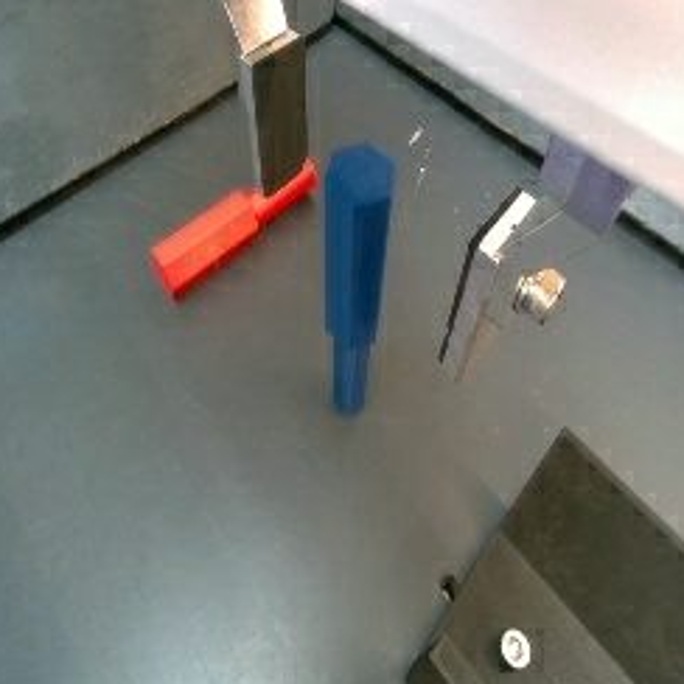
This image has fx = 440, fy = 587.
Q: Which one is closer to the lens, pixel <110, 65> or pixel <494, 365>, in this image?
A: Pixel <494, 365>.
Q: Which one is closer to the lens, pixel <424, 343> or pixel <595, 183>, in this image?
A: Pixel <595, 183>.
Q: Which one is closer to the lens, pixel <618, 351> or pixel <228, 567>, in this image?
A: Pixel <228, 567>.
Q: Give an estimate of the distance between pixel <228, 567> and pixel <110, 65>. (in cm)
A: About 24.3 centimetres.
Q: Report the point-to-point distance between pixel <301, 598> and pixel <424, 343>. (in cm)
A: About 11.0 centimetres.
